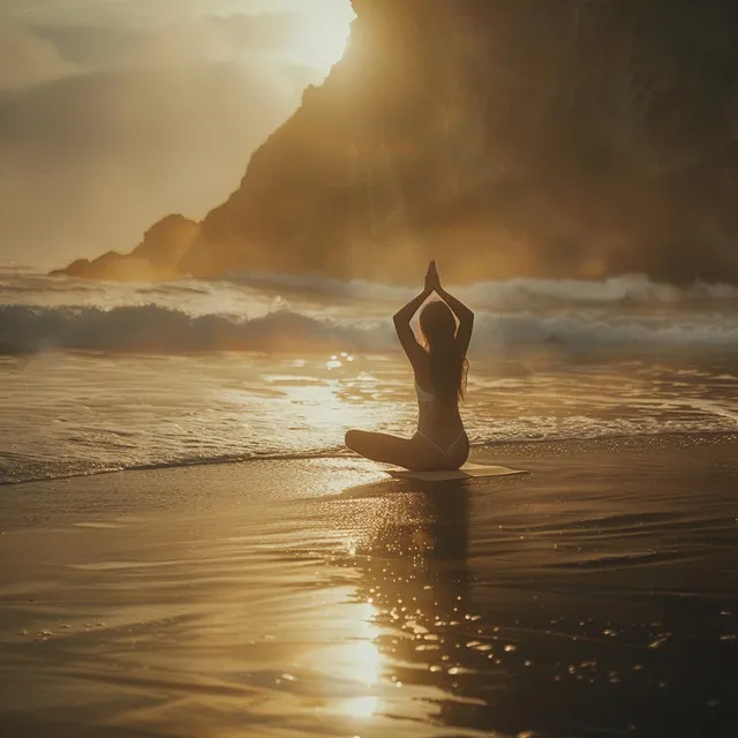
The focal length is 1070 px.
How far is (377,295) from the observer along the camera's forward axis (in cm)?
4834

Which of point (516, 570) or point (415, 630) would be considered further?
point (516, 570)

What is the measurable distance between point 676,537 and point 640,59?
40.5 m

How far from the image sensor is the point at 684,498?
319 inches

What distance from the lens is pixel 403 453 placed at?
934 cm

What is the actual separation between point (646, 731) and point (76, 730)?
189 cm

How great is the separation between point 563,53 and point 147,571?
4178 centimetres

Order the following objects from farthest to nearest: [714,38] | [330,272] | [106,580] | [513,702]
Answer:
[330,272]
[714,38]
[106,580]
[513,702]

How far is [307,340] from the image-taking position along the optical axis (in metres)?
32.0

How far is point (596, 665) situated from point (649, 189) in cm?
4316

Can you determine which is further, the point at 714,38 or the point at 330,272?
the point at 330,272

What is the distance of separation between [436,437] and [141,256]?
50.0 metres

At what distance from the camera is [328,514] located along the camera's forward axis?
7.45 metres

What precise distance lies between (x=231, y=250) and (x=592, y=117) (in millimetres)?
24903

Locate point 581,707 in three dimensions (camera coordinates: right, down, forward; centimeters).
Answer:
(75, 119, 375)

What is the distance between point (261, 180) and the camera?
67.2 m

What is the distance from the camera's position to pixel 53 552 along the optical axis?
6.20 m

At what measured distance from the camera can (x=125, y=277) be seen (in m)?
52.9

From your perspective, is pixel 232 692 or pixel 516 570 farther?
pixel 516 570

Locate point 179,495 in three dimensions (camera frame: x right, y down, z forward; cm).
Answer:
(-146, 97, 819)

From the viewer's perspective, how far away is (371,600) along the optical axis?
16.8 ft

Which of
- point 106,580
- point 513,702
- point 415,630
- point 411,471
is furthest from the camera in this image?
point 411,471

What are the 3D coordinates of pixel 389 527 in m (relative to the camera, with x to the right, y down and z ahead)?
(0.13, 1.05, 7.05)
